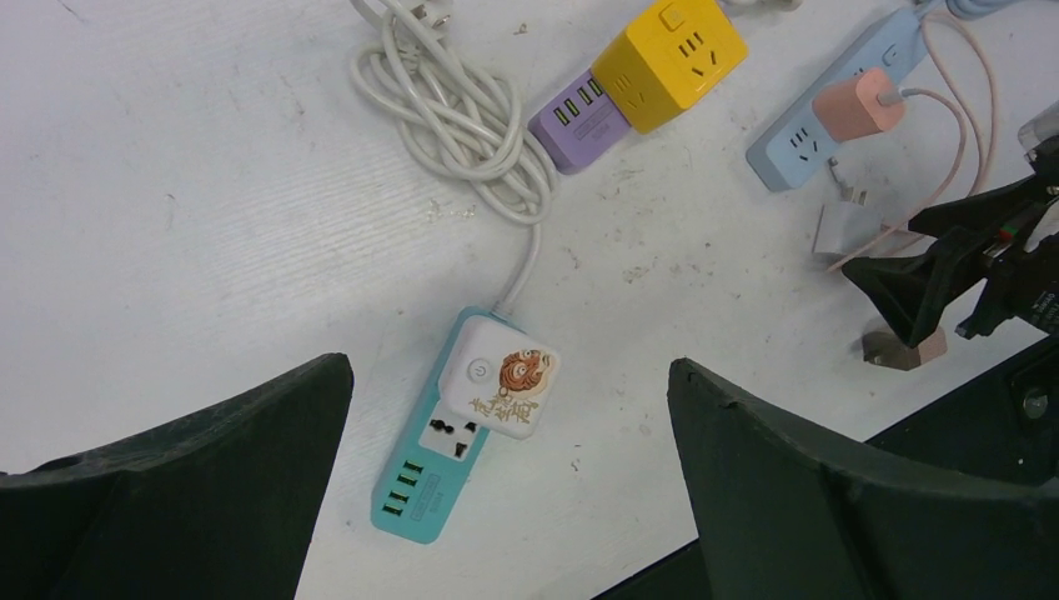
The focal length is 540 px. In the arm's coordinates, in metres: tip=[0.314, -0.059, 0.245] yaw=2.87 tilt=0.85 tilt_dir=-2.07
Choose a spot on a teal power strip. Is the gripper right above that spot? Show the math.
Teal power strip: at (442, 440)
Going straight down, the gripper lands at: (439, 309)
Offset right in the picture ≈ -0.001 m
Offset up in the picture ≈ -0.085 m
Picture right, in the arm's axes = (cos(yaw), sin(yaw)) = (cos(2.87), sin(2.87)) = (-0.963, 0.268)
Picture up, in the arm's axes = (-sin(yaw), cos(yaw)) = (-0.268, -0.963)
Move = offset right * picture right + offset up * picture up = -0.001 * (-0.963, 0.268) + (-0.085) * (-0.268, -0.963) = (0.024, 0.082) m
New position = tip + move = (0.314, -0.059) + (0.024, 0.082) = (0.338, 0.023) m
Length of the move = sqrt(0.024^2 + 0.082^2) = 0.085 m
Lined up (within 0.02 m)? 0.085 >= 0.02, so no
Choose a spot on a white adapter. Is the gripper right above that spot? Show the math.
White adapter: at (501, 369)
Going straight down, the gripper lands at: (439, 309)
Offset right in the picture ≈ 0.026 m
Offset up in the picture ≈ -0.028 m
Picture right, in the arm's axes = (cos(yaw), sin(yaw)) = (cos(2.87), sin(2.87)) = (-0.963, 0.268)
Picture up, in the arm's axes = (-sin(yaw), cos(yaw)) = (-0.268, -0.963)
Move = offset right * picture right + offset up * picture up = 0.026 * (-0.963, 0.268) + (-0.028) * (-0.268, -0.963) = (-0.018, 0.034) m
New position = tip + move = (0.314, -0.059) + (-0.018, 0.034) = (0.296, -0.025) m
Length of the move = sqrt((-0.018)^2 + 0.034^2) = 0.038 m
Lined up (within 0.02 m)? 0.038 >= 0.02, so no
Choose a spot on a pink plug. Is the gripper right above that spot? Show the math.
Pink plug: at (858, 106)
Going straight down, the gripper lands at: (439, 309)
Offset right in the picture ≈ 0.282 m
Offset up in the picture ≈ 0.142 m
Picture right, in the arm's axes = (cos(yaw), sin(yaw)) = (cos(2.87), sin(2.87)) = (-0.963, 0.268)
Picture up, in the arm's axes = (-sin(yaw), cos(yaw)) = (-0.268, -0.963)
Move = offset right * picture right + offset up * picture up = 0.282 * (-0.963, 0.268) + 0.142 * (-0.268, -0.963) = (-0.310, -0.061) m
New position = tip + move = (0.314, -0.059) + (-0.310, -0.061) = (0.004, -0.120) m
Length of the move = sqrt((-0.310)^2 + (-0.061)^2) = 0.316 m
Lined up (within 0.02 m)? 0.316 >= 0.02, so no
